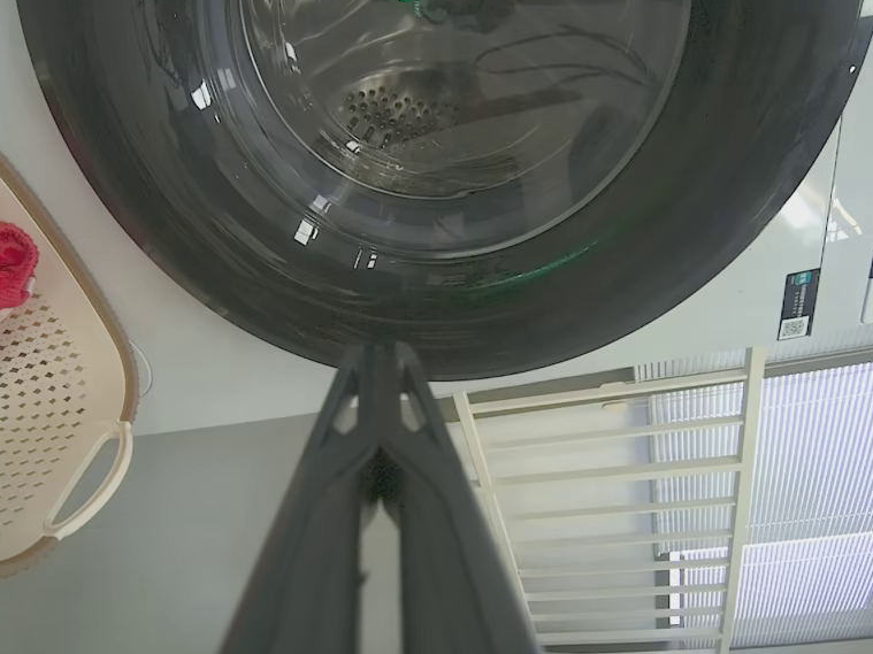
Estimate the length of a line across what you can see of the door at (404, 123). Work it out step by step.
Actual size ≈ 46.0 cm
Edges: (56, 123), (835, 123)
Size in the image = 835 - 56 = 779 px
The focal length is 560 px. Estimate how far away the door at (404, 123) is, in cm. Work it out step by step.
Depth = focal length × actual size / size in the image = 560 × 46.0 / 779 = 33.1 cm
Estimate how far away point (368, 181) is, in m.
0.422
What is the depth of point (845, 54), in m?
0.278
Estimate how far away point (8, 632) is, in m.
0.465
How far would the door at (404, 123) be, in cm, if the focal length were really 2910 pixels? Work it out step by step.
Depth = focal length × actual size / size in the image = 2910 × 46.0 / 779 = 171.8 cm
